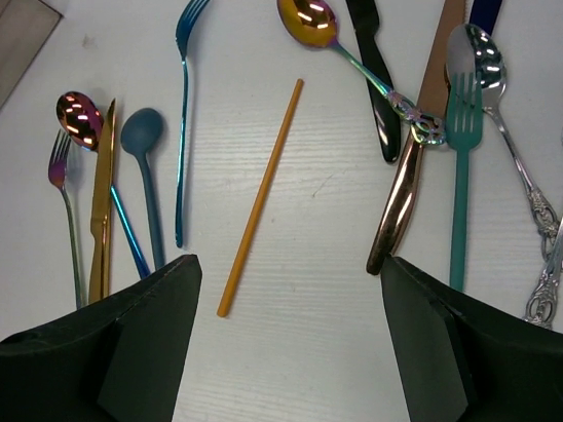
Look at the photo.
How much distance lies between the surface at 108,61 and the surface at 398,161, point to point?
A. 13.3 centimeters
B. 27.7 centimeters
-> B.
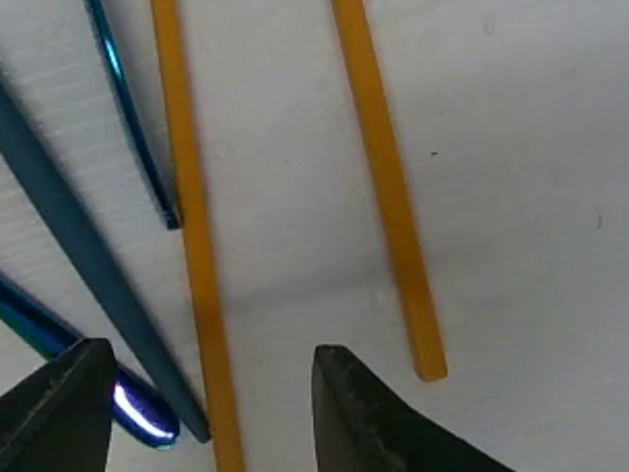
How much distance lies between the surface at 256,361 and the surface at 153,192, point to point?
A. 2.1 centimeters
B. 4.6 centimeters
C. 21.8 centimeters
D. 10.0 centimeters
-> B.
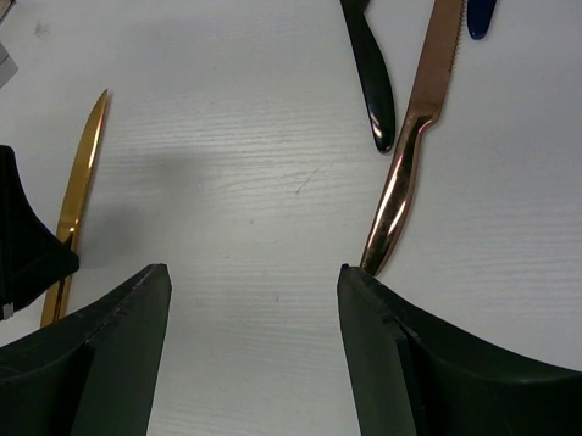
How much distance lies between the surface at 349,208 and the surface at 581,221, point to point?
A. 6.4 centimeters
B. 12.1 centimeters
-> B.
